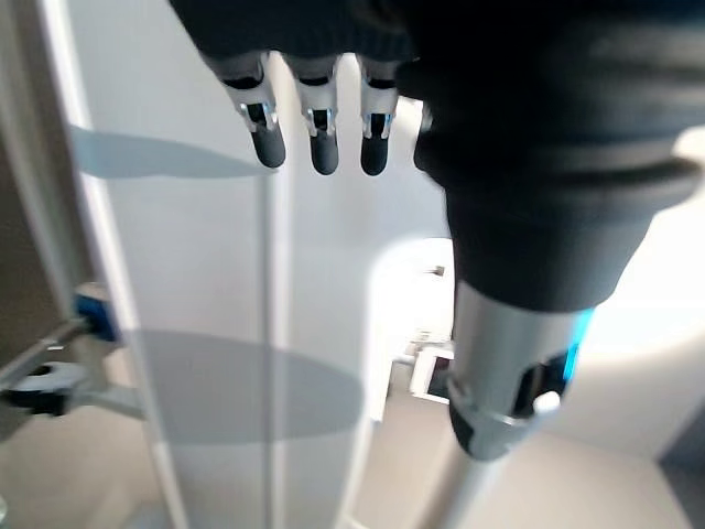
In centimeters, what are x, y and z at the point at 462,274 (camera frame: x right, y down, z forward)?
(1.9, -0.2, 6.4)

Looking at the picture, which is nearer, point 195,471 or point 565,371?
point 565,371

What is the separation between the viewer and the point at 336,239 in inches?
6.86

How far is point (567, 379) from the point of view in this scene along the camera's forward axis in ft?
0.221

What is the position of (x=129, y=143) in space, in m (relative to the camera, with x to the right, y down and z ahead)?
(-0.121, -0.073, 0.183)

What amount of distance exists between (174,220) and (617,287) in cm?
20.7

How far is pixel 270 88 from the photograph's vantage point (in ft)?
0.402

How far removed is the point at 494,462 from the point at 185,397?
22.4 cm

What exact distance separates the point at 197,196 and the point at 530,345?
0.181m

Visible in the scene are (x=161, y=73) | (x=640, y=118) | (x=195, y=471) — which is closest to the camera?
(x=640, y=118)

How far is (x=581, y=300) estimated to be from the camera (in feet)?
0.181

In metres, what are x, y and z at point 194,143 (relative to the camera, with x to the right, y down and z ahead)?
(-0.083, -0.070, 0.174)

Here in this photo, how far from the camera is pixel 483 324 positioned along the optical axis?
6.4 centimetres

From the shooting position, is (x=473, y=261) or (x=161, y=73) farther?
(x=161, y=73)

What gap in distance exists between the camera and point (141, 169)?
18.8 cm

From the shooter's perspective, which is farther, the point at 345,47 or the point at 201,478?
the point at 201,478

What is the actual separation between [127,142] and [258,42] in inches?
6.22

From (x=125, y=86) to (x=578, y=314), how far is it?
214mm

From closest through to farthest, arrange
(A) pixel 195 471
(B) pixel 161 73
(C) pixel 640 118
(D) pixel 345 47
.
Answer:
(C) pixel 640 118, (D) pixel 345 47, (B) pixel 161 73, (A) pixel 195 471

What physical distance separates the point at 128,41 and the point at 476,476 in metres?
0.306

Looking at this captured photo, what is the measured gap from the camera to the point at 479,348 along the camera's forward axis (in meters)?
0.067

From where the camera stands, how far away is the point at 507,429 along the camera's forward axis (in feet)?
0.243

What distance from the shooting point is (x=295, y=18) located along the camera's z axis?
0.058 m
